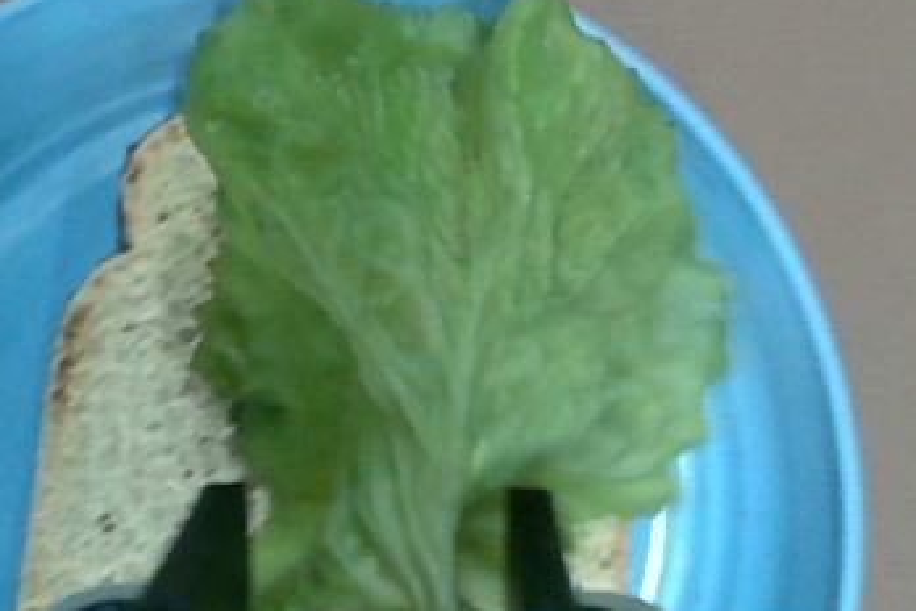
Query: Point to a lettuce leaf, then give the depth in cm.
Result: (446,306), 14.3 cm
